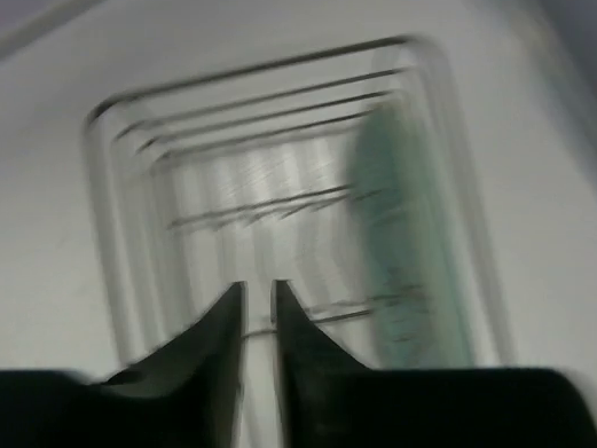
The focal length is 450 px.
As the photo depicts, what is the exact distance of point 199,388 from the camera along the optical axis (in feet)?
0.225

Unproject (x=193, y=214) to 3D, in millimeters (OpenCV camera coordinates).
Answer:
(-99, -9, 422)

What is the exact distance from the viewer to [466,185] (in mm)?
421

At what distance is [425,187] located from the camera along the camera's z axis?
0.421 m

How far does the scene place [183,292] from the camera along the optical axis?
0.412 meters

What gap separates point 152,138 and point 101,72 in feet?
0.293

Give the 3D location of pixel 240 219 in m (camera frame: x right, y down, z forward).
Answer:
(-0.055, -0.004, 0.420)

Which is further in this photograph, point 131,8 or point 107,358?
point 131,8

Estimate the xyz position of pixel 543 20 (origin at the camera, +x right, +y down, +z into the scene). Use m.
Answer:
(0.228, -0.190, 0.435)

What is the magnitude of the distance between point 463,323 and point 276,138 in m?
0.238

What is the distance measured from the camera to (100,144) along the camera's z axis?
1.426 ft

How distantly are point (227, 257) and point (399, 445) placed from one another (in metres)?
0.392

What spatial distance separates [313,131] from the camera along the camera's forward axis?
0.430 meters

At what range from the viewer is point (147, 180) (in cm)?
42.8

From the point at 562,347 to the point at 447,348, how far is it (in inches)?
3.91

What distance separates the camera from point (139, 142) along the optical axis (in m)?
0.434

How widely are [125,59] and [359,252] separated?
30.0 cm

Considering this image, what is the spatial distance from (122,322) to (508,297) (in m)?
0.350

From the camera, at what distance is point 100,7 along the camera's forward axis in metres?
0.460
